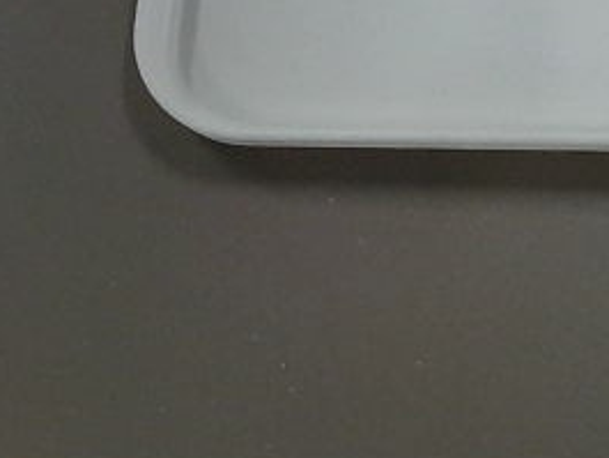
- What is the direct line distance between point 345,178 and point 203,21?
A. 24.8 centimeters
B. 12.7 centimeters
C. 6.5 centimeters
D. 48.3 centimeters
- C
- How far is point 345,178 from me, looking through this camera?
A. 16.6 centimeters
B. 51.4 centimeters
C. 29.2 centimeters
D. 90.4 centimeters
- C
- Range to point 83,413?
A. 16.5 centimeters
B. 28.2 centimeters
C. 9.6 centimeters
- B
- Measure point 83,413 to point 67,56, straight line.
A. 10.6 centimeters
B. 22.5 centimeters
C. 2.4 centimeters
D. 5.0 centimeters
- A
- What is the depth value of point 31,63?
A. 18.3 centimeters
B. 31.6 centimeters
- B
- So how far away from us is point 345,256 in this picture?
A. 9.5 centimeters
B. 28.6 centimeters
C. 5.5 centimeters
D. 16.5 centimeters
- B
